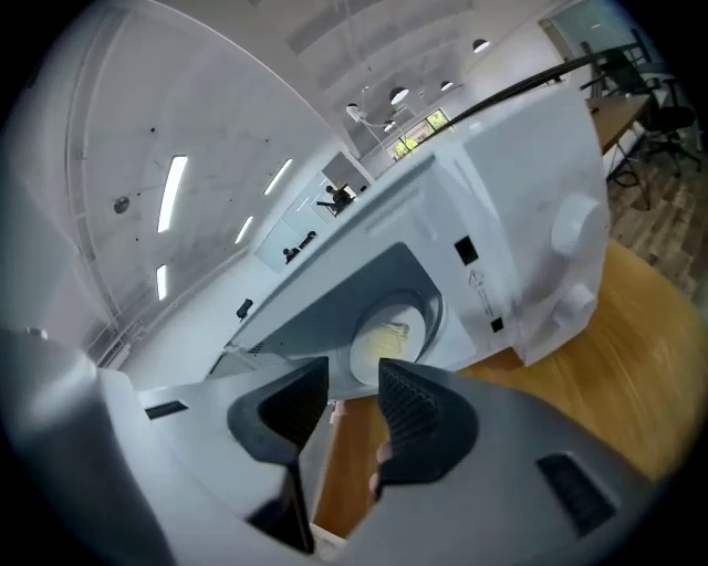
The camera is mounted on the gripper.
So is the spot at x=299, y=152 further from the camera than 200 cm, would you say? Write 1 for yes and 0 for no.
1

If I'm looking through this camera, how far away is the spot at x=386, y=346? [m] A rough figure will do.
about 0.27 m

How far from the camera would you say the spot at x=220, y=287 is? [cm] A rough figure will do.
about 445 cm

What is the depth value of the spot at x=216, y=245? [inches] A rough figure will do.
about 178 in

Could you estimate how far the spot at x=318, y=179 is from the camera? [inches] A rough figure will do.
about 178 in

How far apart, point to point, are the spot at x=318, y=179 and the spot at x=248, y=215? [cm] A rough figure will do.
about 264 cm

